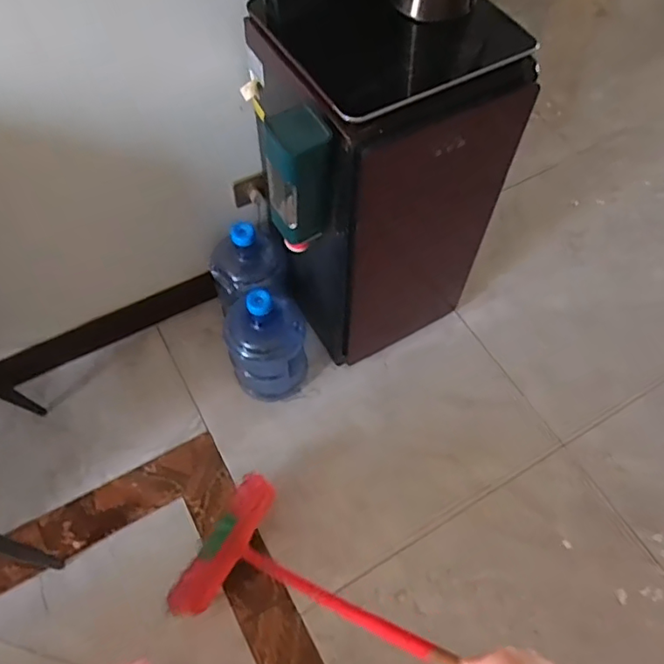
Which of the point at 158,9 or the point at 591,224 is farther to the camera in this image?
the point at 591,224

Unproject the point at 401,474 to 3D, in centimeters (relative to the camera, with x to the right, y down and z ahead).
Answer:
(17.9, 36.8, 143.3)

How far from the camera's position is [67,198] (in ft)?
4.305

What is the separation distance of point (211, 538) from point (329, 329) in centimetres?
60.2

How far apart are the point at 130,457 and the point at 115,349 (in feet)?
1.025

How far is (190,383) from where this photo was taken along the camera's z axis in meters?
1.537

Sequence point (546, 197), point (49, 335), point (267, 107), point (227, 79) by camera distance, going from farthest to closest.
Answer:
point (546, 197) → point (49, 335) → point (227, 79) → point (267, 107)

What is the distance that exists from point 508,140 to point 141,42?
0.810 metres

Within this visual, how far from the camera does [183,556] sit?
1330 mm

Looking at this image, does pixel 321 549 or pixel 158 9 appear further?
pixel 321 549

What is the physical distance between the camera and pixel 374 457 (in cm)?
145.3

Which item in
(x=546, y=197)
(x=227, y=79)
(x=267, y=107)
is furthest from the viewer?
(x=546, y=197)

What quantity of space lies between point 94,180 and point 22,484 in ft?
2.584

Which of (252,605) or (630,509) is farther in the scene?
(630,509)

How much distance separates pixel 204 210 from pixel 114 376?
0.523 metres

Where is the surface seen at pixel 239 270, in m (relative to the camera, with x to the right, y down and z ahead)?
(-0.231, -0.154, 1.394)

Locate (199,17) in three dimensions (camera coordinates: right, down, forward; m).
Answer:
(-0.274, -0.651, 1.151)

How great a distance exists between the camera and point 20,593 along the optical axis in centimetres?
128.8

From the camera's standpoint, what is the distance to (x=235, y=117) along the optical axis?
1.283 m

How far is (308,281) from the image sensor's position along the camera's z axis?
55.94 inches

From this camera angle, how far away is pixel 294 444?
1456mm

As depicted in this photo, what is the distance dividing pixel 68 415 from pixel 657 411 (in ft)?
5.243

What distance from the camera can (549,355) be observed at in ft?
5.170
